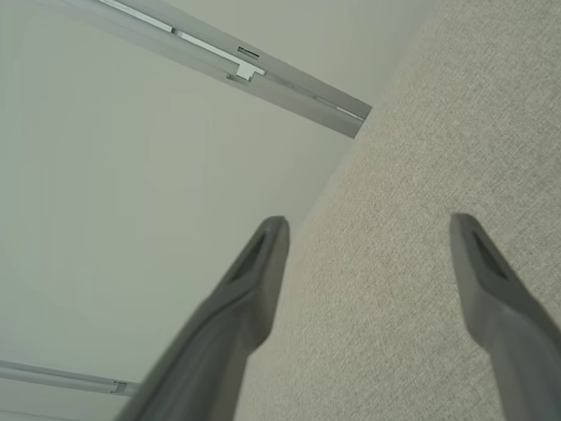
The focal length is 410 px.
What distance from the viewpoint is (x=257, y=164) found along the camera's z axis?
2.647 ft

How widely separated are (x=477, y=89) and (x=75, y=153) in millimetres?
756

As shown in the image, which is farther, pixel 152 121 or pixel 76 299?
pixel 76 299

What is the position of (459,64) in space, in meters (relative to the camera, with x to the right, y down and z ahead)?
(0.123, -0.101, 0.259)

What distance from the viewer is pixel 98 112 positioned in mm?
752

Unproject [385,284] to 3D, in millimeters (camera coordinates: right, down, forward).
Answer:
(68, 48, 256)

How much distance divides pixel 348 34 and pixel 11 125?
23.71 inches

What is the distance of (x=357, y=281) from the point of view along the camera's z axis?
29.5 centimetres

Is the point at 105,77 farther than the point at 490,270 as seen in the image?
Yes

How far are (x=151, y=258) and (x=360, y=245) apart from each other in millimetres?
736

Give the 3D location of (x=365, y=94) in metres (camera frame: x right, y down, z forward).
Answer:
(0.156, -0.213, 0.723)

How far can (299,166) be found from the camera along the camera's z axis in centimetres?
80.6

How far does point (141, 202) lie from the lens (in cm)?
86.6

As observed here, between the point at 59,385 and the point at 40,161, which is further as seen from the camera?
the point at 59,385

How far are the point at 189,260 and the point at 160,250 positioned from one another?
0.06 metres

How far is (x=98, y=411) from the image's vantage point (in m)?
1.21

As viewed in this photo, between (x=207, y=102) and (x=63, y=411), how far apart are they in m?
0.97

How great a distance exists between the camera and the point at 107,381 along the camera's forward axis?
3.989 feet

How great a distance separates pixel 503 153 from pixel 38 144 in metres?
0.81

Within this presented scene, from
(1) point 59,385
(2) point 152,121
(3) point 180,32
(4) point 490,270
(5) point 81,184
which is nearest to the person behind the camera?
(4) point 490,270

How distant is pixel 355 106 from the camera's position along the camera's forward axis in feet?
2.42

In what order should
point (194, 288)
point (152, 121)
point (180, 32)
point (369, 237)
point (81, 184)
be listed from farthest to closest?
point (194, 288), point (81, 184), point (152, 121), point (180, 32), point (369, 237)

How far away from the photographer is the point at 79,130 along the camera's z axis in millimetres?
775
